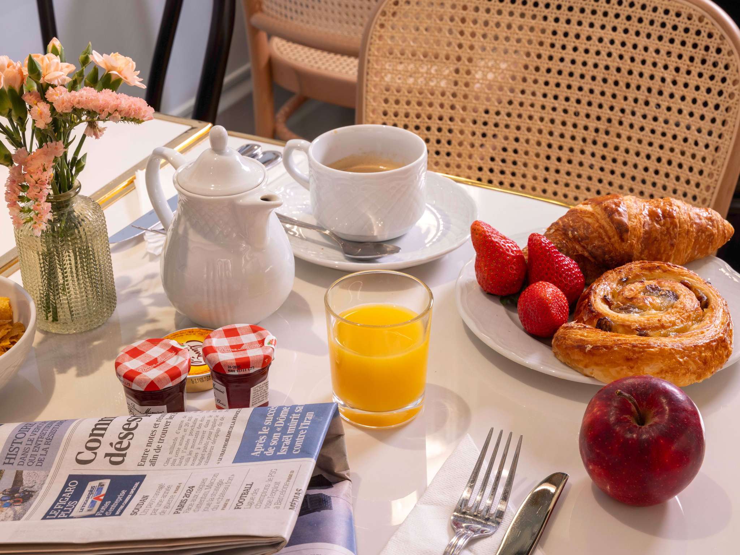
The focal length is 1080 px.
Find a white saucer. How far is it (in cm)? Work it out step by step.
Position in the image: (413, 244)
Edges: (288, 237), (472, 222)
Span in pixels = sqrt((472 - 288)**2 + (237 - 222)**2) = 185 px
True span ~ 14.3 cm
Distance = focal length * true span / span in pixels = 1080 * 14.3 / 185 = 83.5 cm
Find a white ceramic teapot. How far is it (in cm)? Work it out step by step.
Position in the image: (220, 237)
Edges: (211, 129), (244, 322)
Span in pixels = sqrt((244 - 211)**2 + (322 - 129)**2) = 196 px
True span ~ 12.8 cm
Distance = focal length * true span / span in pixels = 1080 * 12.8 / 196 = 70.5 cm
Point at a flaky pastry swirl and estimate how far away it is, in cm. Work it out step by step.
Position in the image: (648, 326)
Edges: (556, 333), (732, 321)
Span in pixels = sqrt((732 - 556)**2 + (333 - 321)**2) = 176 px
True span ~ 11.2 cm
Distance = focal length * true span / span in pixels = 1080 * 11.2 / 176 = 68.7 cm
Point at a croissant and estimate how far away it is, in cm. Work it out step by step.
Position in the image: (636, 232)
Edges: (546, 236), (731, 228)
Span in pixels = sqrt((731 - 546)**2 + (236 - 228)**2) = 185 px
True span ~ 13.3 cm
Distance = focal length * true span / span in pixels = 1080 * 13.3 / 185 = 77.6 cm
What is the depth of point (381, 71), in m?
1.05
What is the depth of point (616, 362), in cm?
66.3
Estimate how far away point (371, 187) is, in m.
0.78
